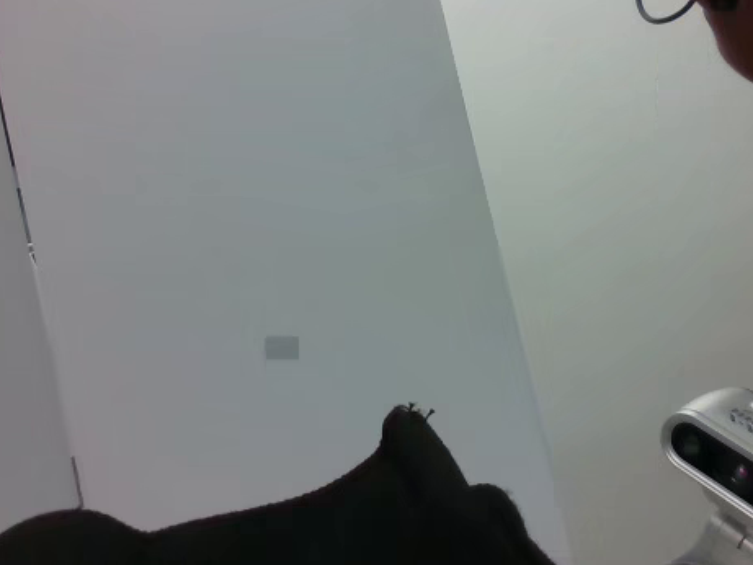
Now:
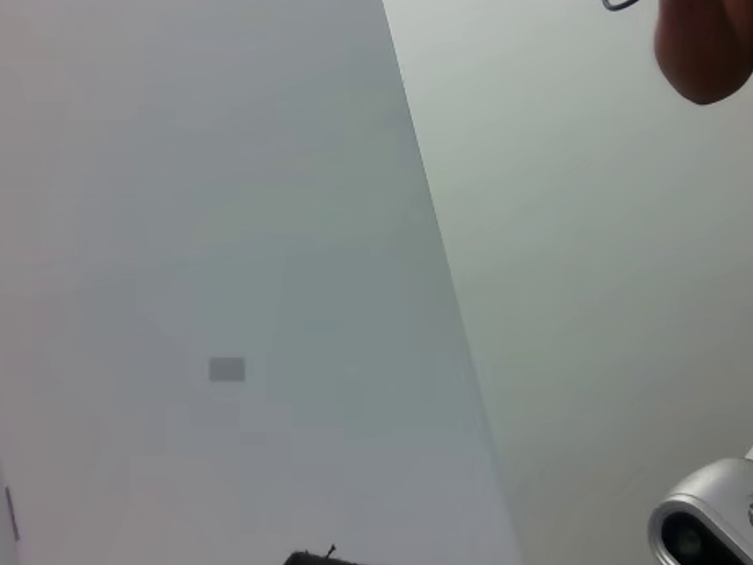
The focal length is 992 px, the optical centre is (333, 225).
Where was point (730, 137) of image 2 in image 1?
out of view
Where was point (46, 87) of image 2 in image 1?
[110, 74]
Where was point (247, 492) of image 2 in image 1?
[300, 465]
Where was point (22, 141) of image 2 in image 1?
[87, 126]
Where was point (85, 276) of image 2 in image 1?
[147, 256]
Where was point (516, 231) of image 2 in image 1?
[569, 216]
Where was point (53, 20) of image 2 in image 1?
[117, 10]
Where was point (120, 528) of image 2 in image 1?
[178, 497]
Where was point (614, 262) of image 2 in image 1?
[668, 248]
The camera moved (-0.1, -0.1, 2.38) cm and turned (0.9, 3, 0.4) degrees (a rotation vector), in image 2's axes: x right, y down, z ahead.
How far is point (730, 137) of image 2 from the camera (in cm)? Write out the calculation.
Match in image 1: out of view, so can't triangulate
Depth by eye ≈ 172.6 cm
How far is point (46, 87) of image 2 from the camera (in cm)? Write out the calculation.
Match in image 1: (110, 74)
Lens distortion: small
With the camera's turn undone = (110, 74) rotated by (-0.9, -3, -0.4) degrees = (54, 90)
Parallax in x = 54 − 46 = 8 px, too small to triangulate
Depth by eye ≈ 84.7 cm
